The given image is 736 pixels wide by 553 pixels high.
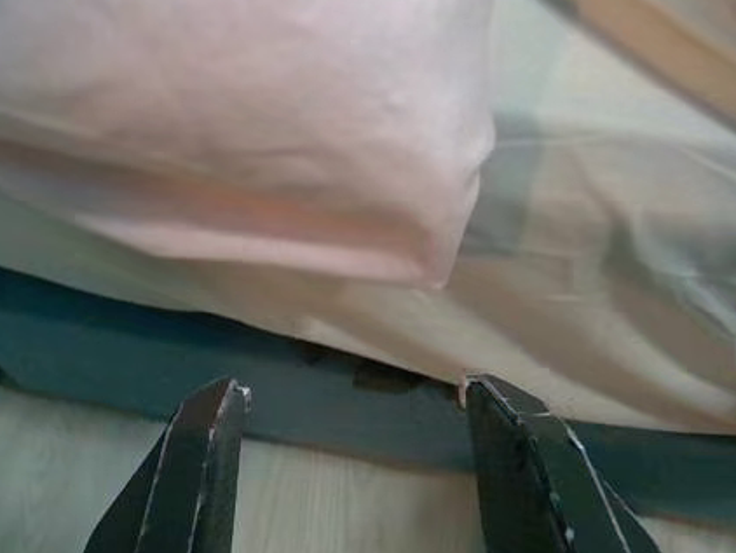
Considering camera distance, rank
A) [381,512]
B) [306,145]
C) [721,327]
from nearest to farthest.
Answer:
1. [306,145]
2. [721,327]
3. [381,512]

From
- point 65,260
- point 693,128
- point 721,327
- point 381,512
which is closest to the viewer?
point 693,128

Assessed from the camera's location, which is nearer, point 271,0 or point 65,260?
point 271,0

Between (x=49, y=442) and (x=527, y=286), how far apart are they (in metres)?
0.481

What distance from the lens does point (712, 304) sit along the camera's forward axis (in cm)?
29.1

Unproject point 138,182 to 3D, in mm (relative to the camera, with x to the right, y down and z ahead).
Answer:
(-76, -31, 226)

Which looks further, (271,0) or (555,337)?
(555,337)

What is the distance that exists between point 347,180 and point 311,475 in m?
0.449

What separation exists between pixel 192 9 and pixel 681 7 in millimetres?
176

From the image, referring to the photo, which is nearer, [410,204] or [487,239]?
[410,204]

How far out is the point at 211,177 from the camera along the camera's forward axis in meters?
0.212

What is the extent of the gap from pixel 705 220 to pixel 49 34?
0.751ft

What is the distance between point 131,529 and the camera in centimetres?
7.2

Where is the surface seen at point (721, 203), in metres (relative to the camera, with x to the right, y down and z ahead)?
(0.126, -0.026, 0.265)

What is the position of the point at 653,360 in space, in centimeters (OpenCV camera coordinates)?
(12.3, 3.7, 31.9)

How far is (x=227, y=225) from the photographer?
9.11 inches

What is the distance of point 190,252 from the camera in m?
0.243

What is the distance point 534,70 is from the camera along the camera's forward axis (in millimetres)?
264

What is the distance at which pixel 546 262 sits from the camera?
0.288 m

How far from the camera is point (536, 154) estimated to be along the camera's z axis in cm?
26.3

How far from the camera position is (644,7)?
26.5cm

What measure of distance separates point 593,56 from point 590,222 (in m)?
0.061

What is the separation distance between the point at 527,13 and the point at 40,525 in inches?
21.33
